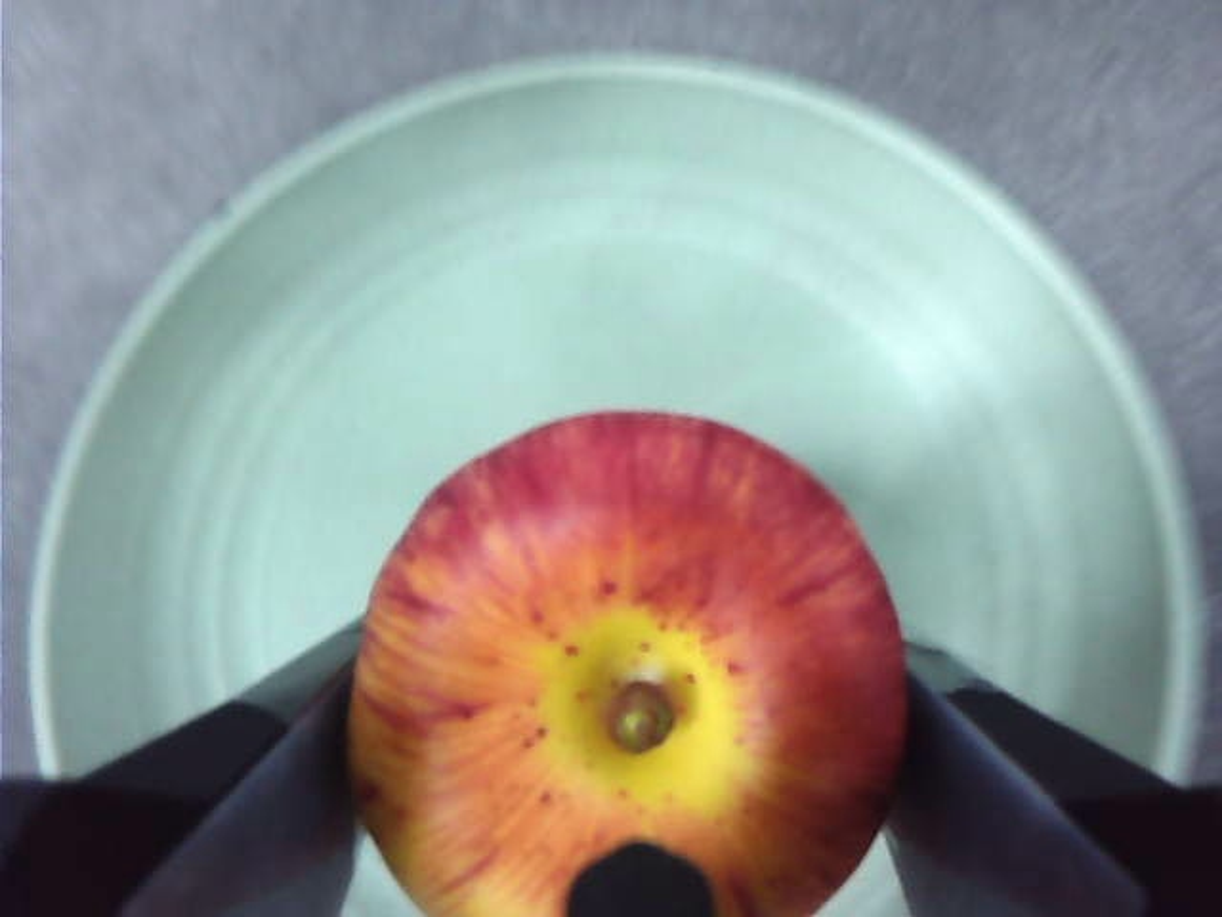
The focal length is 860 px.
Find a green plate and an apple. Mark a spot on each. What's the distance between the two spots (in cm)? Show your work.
Green plate: at (520, 247), depth ≈ 19.4 cm
Apple: at (631, 640), depth ≈ 9.2 cm
Gap across the image ≈ 7.1 cm
Depth gap = 19.4 - 9.2 = 10.2 cm
Total distance = sqrt(gap across the image^2 + depth gap^2) = sqrt(7.1^2 + 10.2^2) = 12.4 cm
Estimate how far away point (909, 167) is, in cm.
16.6
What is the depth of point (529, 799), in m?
0.09
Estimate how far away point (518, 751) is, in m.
0.09
